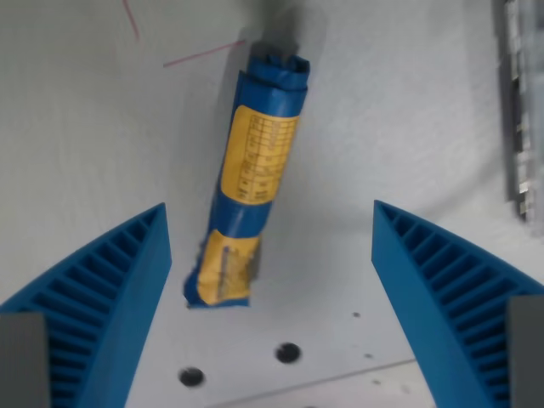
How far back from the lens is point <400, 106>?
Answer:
Its depth is about 28.3cm.
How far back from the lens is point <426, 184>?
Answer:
Its depth is about 30.4cm.
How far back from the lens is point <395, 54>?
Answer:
Its depth is about 27.0cm.
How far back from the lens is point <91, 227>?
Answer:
Its depth is about 31.0cm.
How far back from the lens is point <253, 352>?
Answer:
Its depth is about 35.8cm.
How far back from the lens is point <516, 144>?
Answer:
Its depth is about 28.9cm.
